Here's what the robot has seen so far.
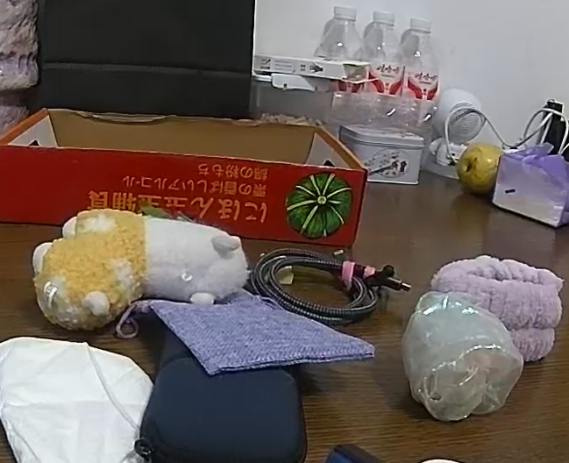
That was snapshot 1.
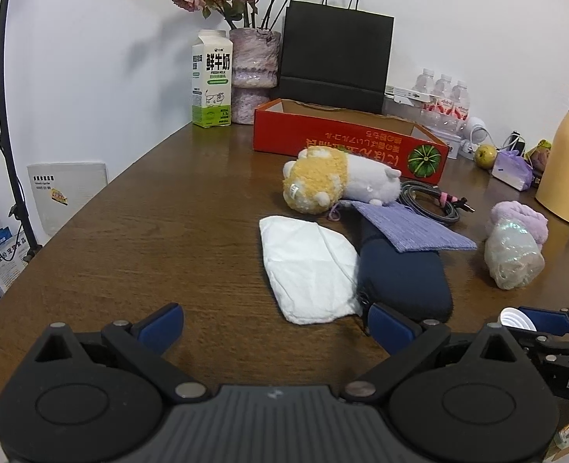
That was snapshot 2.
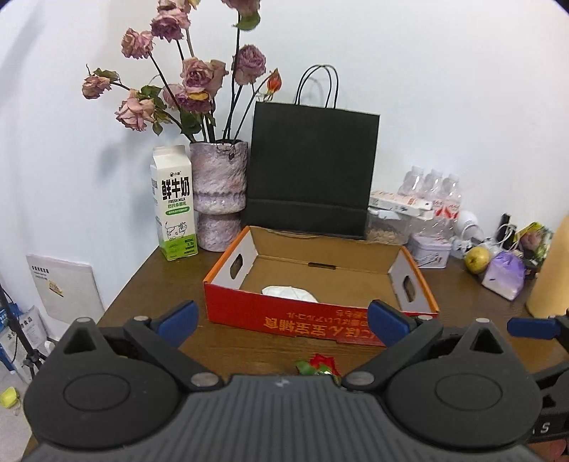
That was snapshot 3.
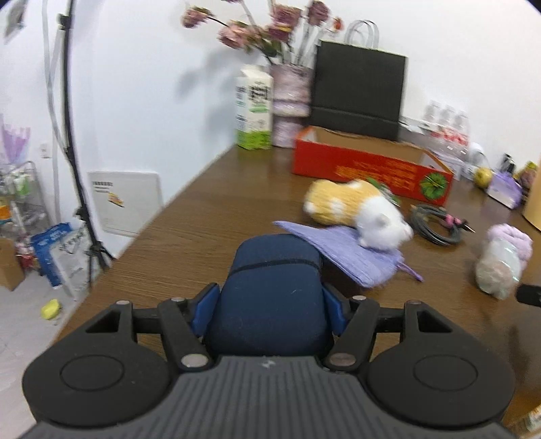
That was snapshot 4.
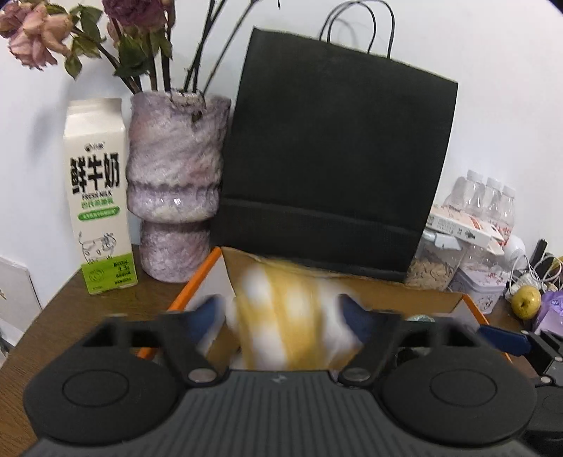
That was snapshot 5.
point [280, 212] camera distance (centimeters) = 29.9
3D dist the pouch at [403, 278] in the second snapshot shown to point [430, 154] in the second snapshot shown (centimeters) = 33.0
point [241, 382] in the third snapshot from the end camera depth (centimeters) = 5.8
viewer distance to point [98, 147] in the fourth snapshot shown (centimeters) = 90.0
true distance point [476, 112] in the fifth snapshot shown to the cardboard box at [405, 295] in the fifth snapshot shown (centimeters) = 37.1
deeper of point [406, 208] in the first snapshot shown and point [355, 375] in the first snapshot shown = point [406, 208] in the first snapshot shown
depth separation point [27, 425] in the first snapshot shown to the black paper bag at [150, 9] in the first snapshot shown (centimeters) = 48.3
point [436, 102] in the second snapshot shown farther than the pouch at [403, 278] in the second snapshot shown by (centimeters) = 49.8
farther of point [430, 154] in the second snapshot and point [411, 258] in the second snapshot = point [430, 154] in the second snapshot
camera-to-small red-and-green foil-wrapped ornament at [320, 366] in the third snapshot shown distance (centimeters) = 26.5
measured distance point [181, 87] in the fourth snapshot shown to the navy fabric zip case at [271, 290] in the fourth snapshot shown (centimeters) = 86.7
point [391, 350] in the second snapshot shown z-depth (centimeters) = 11.1
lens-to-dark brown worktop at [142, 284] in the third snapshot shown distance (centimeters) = 44.7
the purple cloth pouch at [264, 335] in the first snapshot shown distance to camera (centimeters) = 33.2
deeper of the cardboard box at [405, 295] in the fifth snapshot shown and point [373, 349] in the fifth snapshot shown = cardboard box at [405, 295] in the fifth snapshot shown
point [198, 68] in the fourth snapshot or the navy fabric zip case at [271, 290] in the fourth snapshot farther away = point [198, 68] in the fourth snapshot
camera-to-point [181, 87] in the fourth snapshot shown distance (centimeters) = 75.0
